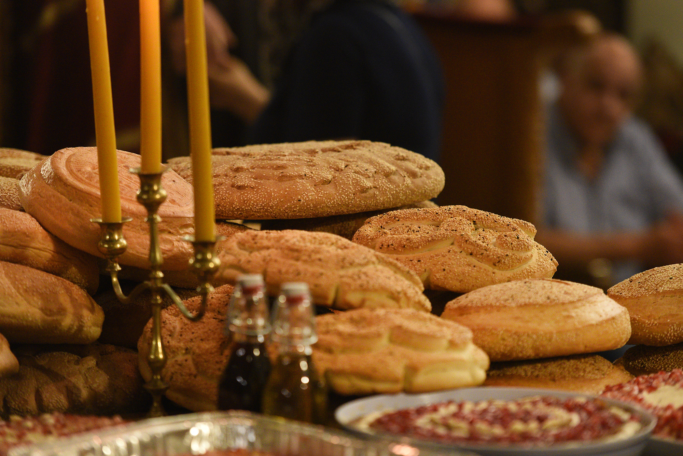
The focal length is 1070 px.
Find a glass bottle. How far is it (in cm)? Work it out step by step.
Position in the image: (294, 360)
Opposite edges: (291, 282), (297, 419)
Span in the image = √((297 - 291)² + (419 - 282)²) = 137 px
Real span ≈ 12.3 cm
Depth = focal length · real span / span in the image = 1070 · 12.3 / 137 = 96.1 cm
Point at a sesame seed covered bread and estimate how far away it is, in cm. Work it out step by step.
Position in the image: (315, 179)
Opposite edges: (178, 173), (442, 175)
Span in the image = √((442 - 178)² + (175 - 173)²) = 264 px
Real span ≈ 34.0 cm
Depth = focal length · real span / span in the image = 1070 · 34.0 / 264 = 137.8 cm
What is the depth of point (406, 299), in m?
1.10
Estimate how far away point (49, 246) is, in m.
1.22
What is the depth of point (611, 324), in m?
1.16
